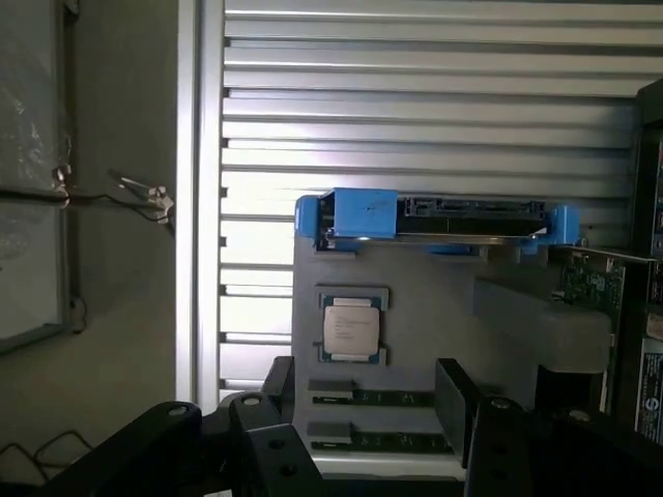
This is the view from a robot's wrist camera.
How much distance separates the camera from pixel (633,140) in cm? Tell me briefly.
Looks like 31.5 cm.
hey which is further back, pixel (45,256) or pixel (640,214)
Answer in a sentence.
The farther one is pixel (45,256).
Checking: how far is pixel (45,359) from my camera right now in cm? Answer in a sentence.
I'd say 120.2 cm.
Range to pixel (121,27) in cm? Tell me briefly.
Estimated at 112.8 cm.
